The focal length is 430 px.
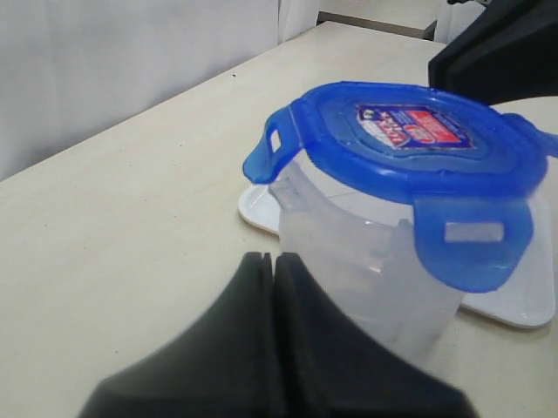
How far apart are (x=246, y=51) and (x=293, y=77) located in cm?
10.3

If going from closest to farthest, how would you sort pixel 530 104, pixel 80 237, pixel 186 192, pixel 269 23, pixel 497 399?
pixel 497 399 → pixel 80 237 → pixel 186 192 → pixel 530 104 → pixel 269 23

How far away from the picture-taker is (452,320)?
11.74 inches

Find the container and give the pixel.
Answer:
(349, 262)

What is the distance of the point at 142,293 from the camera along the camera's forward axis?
0.30 metres

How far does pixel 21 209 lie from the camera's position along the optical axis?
37.0 cm

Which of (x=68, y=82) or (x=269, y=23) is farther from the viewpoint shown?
(x=269, y=23)

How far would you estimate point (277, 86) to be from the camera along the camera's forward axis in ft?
2.10

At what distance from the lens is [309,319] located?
79mm

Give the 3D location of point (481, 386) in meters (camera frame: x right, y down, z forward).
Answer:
(0.122, 0.117, 0.259)

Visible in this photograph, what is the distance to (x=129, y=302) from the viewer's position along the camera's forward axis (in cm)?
29.5

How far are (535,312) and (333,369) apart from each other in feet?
1.00

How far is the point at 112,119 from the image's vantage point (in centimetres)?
51.2

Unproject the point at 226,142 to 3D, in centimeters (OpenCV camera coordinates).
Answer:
(-5.9, -5.4, 49.0)

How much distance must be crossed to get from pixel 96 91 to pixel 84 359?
31.6cm

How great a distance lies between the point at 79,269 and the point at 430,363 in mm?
250

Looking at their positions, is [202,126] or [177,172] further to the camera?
[202,126]

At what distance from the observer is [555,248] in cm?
36.6
